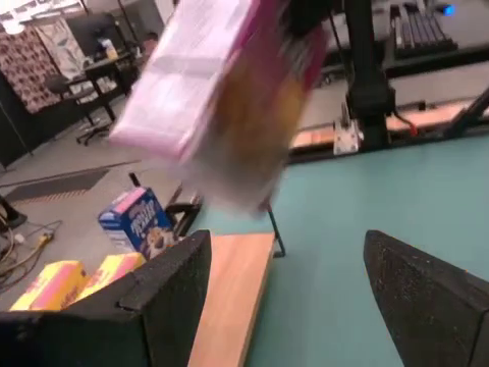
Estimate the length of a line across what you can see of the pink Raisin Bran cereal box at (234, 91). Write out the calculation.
Physical size ≈ 9.3 cm
Edges: (154, 52), (297, 123)
Size in the image = √((297 - 154)² + (123 - 52)²) = 160 px
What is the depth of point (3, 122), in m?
4.594
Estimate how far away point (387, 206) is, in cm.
53.2
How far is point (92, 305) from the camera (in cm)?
6.0
